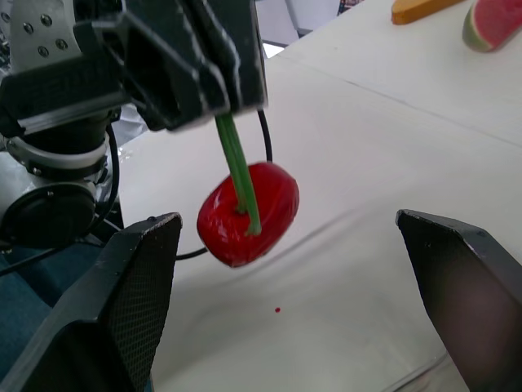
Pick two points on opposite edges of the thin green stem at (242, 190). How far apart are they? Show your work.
Real size: about 3.2 cm
Endpoints: (225, 115), (253, 234)
Size in pixels = sqrt((253 - 225)^2 + (234 - 115)^2) = 122 px
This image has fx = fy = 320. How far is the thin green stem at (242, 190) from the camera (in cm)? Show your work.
Depth = focal length * real size / size in pixels = 320 * 3.2 / 122 = 8.4 cm
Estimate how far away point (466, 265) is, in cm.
6.8
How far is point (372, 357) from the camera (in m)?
0.22
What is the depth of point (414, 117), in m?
0.37
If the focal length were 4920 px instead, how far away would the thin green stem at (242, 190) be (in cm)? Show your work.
Depth = focal length * real size / size in pixels = 4920 * 3.2 / 122 = 129.0 cm
